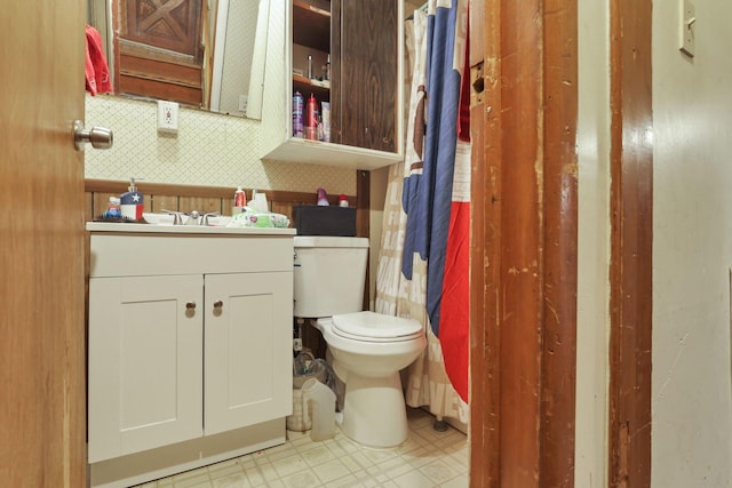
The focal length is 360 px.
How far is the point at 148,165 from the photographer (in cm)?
148

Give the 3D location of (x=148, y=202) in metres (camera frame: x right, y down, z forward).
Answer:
(-0.89, -0.17, 1.48)

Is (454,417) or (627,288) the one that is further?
(454,417)

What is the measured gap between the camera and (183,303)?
1.18 meters

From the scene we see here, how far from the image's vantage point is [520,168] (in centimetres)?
45

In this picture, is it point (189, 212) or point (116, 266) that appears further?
point (189, 212)

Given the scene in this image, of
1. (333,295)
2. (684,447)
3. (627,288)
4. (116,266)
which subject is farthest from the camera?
(333,295)

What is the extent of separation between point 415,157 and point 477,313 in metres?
1.26

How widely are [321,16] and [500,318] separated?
1.60m

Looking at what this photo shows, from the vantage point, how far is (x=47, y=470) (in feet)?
1.48

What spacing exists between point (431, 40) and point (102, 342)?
66.5 inches

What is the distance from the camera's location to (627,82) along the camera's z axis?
1.52 feet

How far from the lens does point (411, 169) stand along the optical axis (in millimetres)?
1673

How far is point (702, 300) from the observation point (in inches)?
25.2

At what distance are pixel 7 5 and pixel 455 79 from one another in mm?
1384

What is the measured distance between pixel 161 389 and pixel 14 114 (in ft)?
3.34

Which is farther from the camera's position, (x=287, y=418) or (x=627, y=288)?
(x=287, y=418)

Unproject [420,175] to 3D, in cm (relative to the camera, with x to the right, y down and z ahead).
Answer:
(25, -31, 163)

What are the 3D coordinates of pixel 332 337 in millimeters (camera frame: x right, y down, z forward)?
(-132, 367, 1413)

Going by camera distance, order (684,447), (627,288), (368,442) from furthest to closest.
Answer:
(368,442) → (684,447) → (627,288)

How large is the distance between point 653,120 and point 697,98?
0.20 meters

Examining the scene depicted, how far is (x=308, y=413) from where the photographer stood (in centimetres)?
152

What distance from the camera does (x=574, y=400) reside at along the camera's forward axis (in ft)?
1.43
